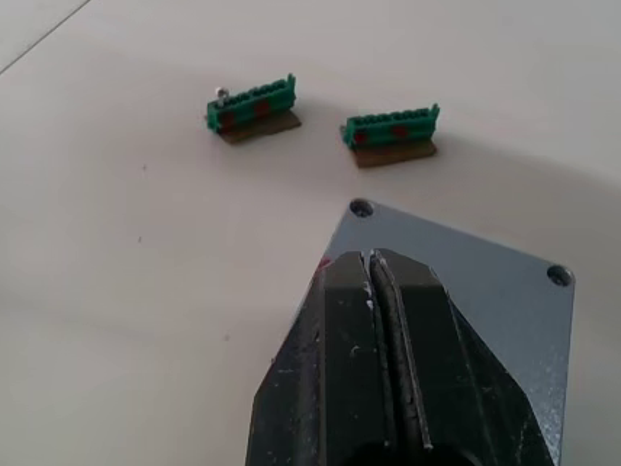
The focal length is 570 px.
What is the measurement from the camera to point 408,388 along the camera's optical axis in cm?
6.3

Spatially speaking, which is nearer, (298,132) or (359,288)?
(359,288)

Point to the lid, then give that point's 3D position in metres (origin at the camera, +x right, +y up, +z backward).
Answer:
(507, 314), at (0.050, -0.020, -0.144)

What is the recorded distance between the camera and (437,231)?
0.523 feet

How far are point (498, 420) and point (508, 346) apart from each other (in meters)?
0.08

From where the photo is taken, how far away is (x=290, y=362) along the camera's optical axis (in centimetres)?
6.7

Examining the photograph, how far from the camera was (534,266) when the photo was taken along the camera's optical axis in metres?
0.15

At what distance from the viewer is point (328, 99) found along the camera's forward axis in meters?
0.29

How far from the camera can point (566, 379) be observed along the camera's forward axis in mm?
133

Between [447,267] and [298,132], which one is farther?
[298,132]

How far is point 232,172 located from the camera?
0.25 metres

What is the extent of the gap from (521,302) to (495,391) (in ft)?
0.29

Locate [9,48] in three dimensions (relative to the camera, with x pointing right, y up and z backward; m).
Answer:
(-0.153, 0.094, -0.287)

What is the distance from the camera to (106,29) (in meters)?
0.31

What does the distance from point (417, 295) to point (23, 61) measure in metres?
0.28

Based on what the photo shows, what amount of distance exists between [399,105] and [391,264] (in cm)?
22.8

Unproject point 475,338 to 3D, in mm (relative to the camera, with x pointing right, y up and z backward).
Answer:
(20, -13, -69)

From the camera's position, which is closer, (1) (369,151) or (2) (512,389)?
(2) (512,389)
